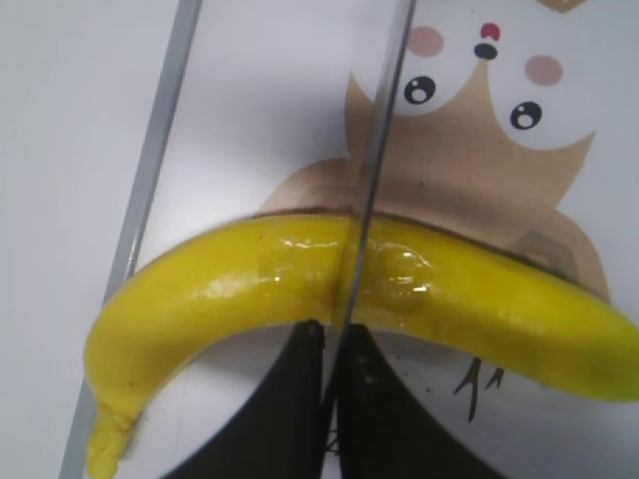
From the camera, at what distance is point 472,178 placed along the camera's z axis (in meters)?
0.176

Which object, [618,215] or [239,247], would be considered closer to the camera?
[239,247]

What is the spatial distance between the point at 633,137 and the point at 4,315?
0.750 ft

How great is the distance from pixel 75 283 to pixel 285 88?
10.1 centimetres

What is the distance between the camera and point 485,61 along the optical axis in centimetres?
17.1

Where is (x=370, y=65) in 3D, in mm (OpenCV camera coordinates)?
(17, -59, 171)

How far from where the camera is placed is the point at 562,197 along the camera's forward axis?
6.96 inches

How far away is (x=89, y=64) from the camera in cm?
17.6

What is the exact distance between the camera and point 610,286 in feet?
0.591

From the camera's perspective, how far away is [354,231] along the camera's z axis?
15.6 centimetres

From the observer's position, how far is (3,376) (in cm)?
18.8

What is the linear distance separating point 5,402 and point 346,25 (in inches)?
7.11

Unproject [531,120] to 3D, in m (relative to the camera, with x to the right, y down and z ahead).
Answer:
(0.072, -0.041, 0.174)

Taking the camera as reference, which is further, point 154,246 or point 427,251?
point 154,246

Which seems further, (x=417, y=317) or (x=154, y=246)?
(x=154, y=246)

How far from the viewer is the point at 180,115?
0.569ft

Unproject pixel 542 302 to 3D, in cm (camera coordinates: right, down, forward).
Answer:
(6.7, 1.9, 15.5)

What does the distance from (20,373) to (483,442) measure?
0.169 metres

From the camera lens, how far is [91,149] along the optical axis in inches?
7.01

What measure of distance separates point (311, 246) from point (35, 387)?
0.118 m

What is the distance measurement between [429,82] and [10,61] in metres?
0.144
